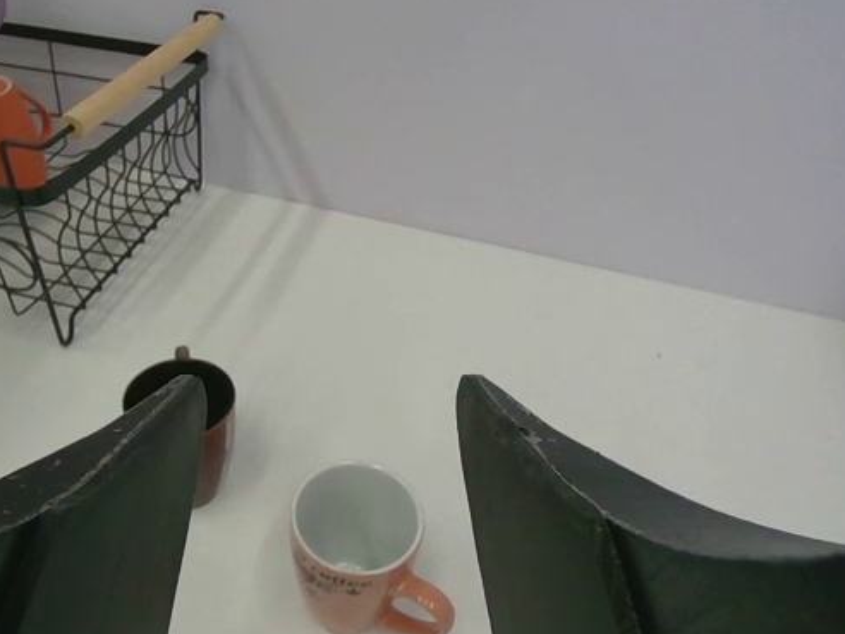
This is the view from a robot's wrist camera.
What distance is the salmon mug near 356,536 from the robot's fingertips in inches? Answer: About 10.9 inches straight-line.
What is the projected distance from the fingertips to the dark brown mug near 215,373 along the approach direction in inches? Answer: The dark brown mug near 215,373: 6.2 inches.
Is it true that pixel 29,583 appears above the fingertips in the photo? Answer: No.
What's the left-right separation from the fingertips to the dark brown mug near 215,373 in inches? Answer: Something like 3.1 inches left.
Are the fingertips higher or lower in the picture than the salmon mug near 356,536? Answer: In the picture, the fingertips appear higher than the salmon mug near 356,536.
